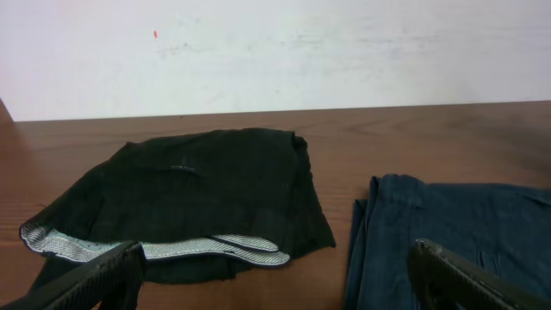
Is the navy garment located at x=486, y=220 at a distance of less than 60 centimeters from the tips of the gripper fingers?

Yes.

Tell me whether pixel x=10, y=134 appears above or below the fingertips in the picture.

Above.

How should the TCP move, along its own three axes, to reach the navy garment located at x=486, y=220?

Right: 21.1 centimeters, down: 10.9 centimeters, forward: 15.2 centimeters.

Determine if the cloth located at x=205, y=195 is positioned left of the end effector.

Yes.

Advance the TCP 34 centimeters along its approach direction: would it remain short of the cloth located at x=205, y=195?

No.

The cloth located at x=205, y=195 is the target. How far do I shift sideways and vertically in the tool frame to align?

Left: 7.6 centimeters, down: 9.3 centimeters.

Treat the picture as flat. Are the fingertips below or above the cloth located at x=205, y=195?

Below.

